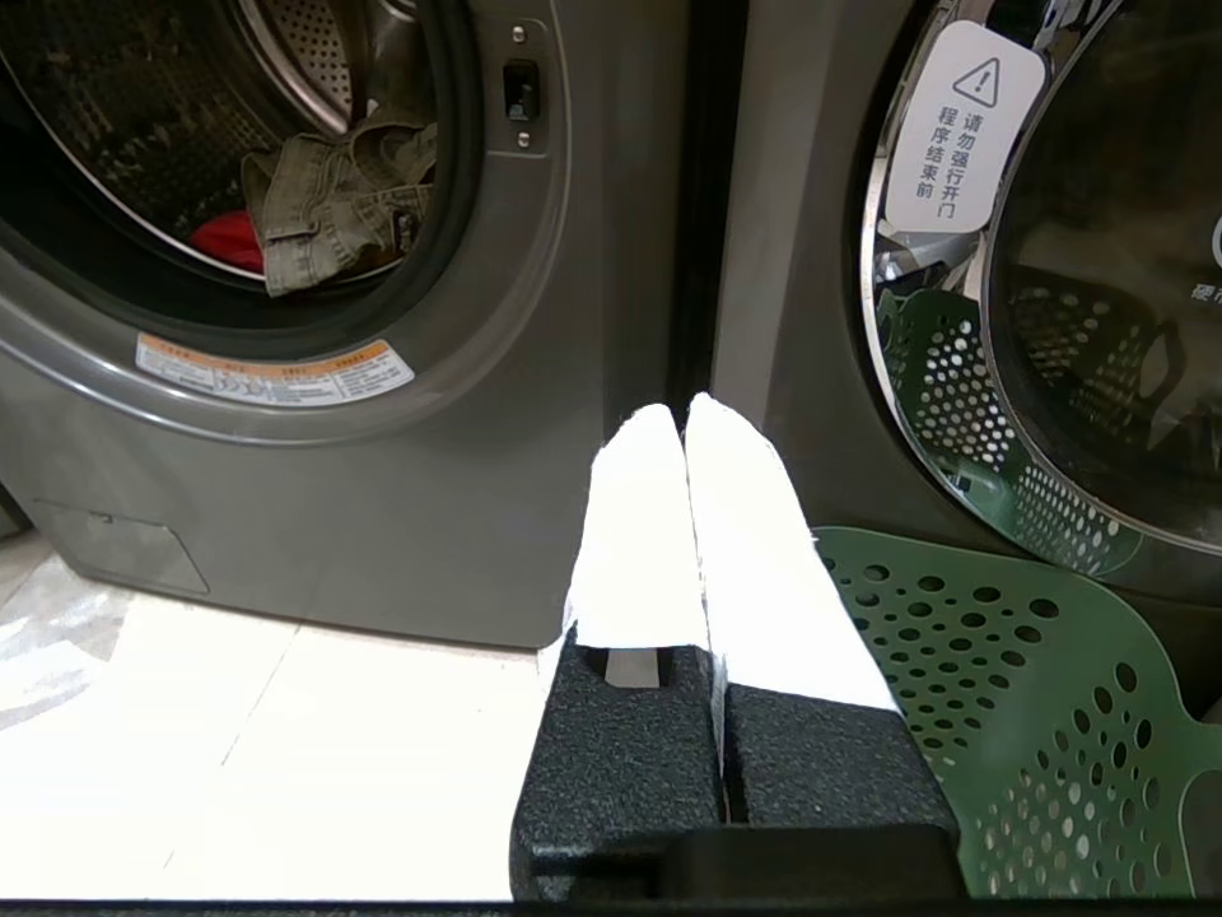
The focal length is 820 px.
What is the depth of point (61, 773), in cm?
76.8
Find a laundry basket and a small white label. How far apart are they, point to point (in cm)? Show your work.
Laundry basket: at (1060, 740), depth: about 59.3 cm
Small white label: at (982, 80), depth: about 36.8 cm
Gap in the image plane: about 40.7 cm
Depth gap = 59.3 - 36.8 = 22.5 cm
Total distance = sqrt(gap in the image plane^2 + depth gap^2) = sqrt(40.7^2 + 22.5^2) = 46.5 cm
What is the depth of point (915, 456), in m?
0.527
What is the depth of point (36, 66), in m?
0.671
